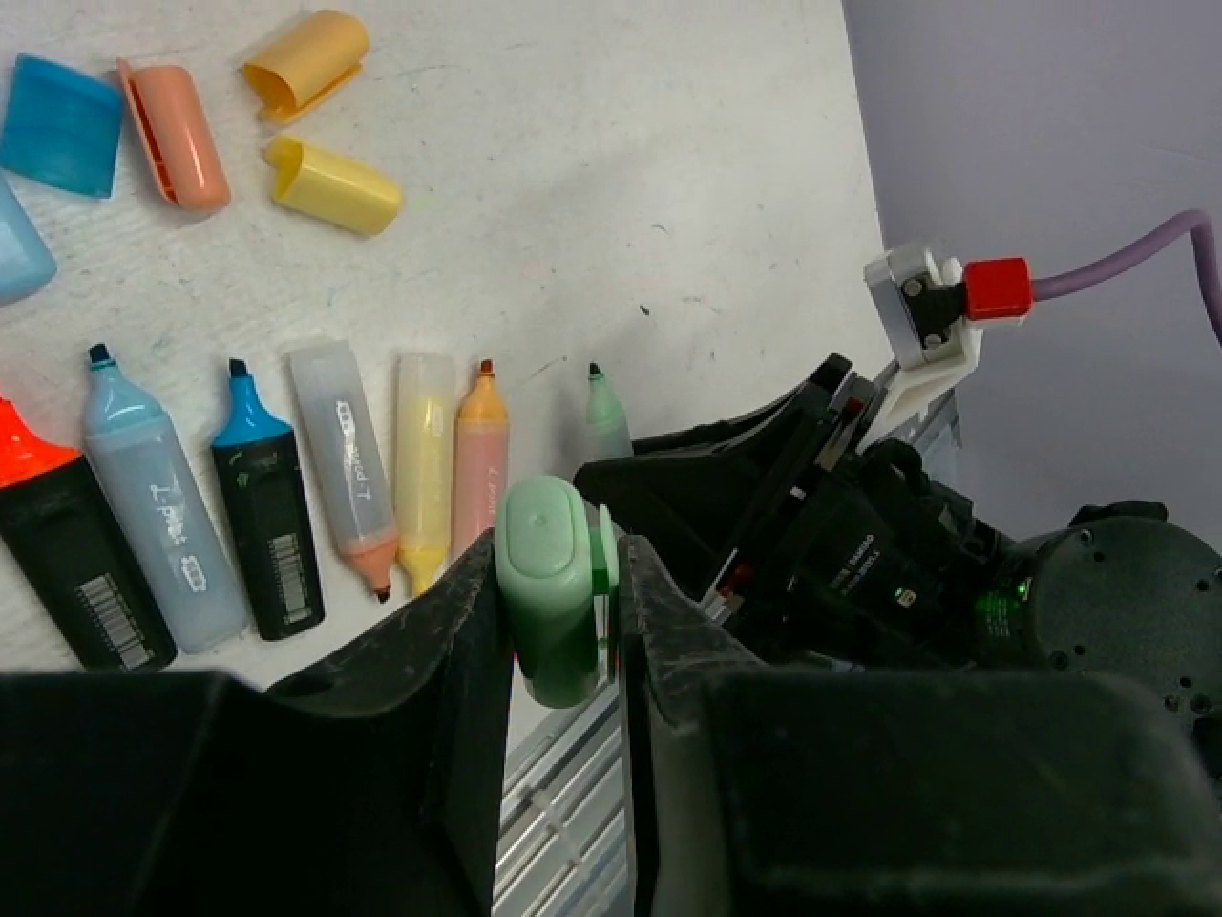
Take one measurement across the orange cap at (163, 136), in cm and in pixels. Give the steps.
Physical span ≈ 2.0 cm
Edge pixels: (141, 144), (204, 122)
Apparent span = sqrt((204 - 141)^2 + (144 - 122)^2) = 67 px
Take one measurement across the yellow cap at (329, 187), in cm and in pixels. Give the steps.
Physical span ≈ 2.2 cm
Edge pixels: (319, 216), (341, 155)
Apparent span = sqrt((341 - 319)^2 + (216 - 155)^2) = 65 px
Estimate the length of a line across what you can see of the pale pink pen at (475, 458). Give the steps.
Physical span ≈ 2.2 cm
Edge pixels: (456, 458), (507, 460)
Apparent span = sqrt((507 - 456)^2 + (460 - 458)^2) = 51 px
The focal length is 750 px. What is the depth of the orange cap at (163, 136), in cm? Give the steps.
Depth = focal length * physical span / apparent span = 750 * 2.0 / 67 = 22.4 cm
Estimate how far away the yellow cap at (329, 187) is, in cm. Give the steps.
Depth = focal length * physical span / apparent span = 750 * 2.2 / 65 = 25.4 cm
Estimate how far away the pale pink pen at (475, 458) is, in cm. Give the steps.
Depth = focal length * physical span / apparent span = 750 * 2.2 / 51 = 32.4 cm
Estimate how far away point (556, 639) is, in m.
0.12
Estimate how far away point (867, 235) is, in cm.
55.9
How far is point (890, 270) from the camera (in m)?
0.26
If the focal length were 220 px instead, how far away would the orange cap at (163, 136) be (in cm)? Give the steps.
Depth = focal length * physical span / apparent span = 220 * 2.0 / 67 = 6.6 cm
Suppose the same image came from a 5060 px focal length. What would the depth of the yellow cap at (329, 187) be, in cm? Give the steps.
Depth = focal length * physical span / apparent span = 5060 * 2.2 / 65 = 171.3 cm
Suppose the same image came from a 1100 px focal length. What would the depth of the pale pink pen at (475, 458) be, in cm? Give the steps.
Depth = focal length * physical span / apparent span = 1100 * 2.2 / 51 = 47.5 cm
